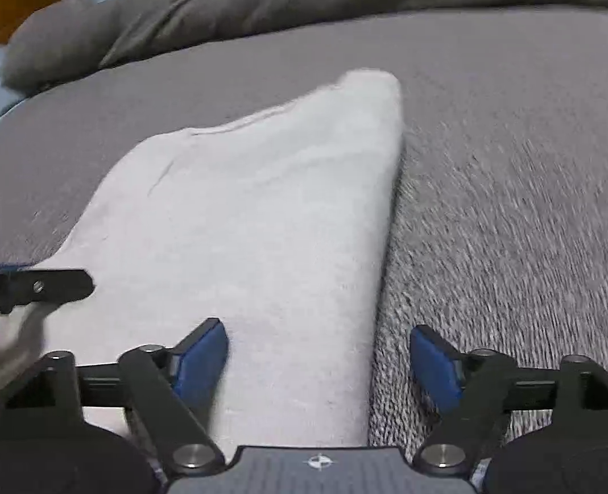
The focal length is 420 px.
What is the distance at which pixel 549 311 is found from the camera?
181 mm

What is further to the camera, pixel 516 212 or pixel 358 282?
pixel 516 212

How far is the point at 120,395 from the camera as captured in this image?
8.6cm

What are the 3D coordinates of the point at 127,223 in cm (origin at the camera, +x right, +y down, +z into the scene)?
(-11.7, -1.5, 26.3)

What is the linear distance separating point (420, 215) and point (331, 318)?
129 mm

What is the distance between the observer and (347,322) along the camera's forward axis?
0.15 m

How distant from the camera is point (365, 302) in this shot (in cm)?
17.2

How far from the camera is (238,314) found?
0.16 m

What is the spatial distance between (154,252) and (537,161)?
0.854 feet

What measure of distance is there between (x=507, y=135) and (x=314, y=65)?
287mm

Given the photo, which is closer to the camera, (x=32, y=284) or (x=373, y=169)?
(x=32, y=284)

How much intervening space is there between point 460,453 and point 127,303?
0.18 m

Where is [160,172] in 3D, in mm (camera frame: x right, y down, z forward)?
(-109, -55, 303)

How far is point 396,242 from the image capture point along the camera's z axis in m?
0.24

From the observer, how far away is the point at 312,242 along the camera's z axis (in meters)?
0.20

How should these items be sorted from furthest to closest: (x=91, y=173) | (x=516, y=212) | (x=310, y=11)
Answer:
(x=310, y=11), (x=91, y=173), (x=516, y=212)

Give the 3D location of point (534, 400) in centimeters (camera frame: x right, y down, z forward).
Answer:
(5.1, 3.5, 8.0)

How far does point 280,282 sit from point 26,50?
105.6 centimetres

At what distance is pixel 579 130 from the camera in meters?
0.28

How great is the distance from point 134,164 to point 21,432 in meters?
0.29

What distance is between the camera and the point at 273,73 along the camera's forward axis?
0.51 m

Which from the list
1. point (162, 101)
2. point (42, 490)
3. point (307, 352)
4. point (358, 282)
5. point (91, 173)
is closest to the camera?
point (42, 490)

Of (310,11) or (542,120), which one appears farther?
(310,11)
